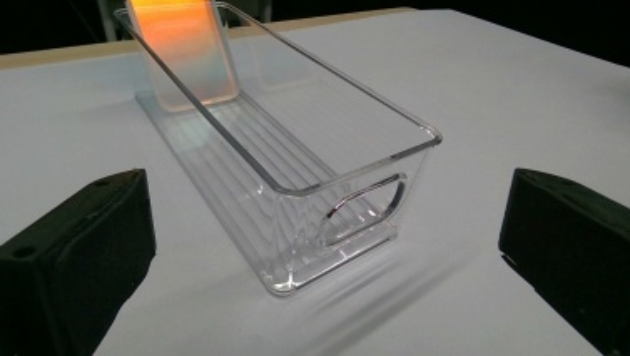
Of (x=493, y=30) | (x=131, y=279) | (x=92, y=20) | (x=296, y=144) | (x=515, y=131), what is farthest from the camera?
(x=92, y=20)

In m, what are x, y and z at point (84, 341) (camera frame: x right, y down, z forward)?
(-0.040, 0.028, 0.061)

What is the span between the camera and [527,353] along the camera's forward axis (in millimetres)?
182

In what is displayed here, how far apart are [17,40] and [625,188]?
1.992m

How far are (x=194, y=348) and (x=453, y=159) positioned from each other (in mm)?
244

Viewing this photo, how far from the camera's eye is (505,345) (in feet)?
0.605

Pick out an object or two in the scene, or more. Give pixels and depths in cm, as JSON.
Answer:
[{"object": "cut-out handle", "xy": [365, 209], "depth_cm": 20.5}]

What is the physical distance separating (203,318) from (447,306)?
5.06 inches

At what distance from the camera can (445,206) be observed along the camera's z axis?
261mm

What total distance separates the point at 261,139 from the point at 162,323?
0.164 metres

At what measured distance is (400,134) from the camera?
0.697ft

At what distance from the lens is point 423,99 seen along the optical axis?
394 mm

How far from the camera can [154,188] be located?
0.239 meters

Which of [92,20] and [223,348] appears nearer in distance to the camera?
[223,348]

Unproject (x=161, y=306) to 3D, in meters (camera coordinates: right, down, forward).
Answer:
(-0.076, 0.064, 0.177)

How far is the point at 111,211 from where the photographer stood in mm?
71

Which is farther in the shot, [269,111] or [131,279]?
[269,111]

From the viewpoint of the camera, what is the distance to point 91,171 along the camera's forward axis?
0.244 metres
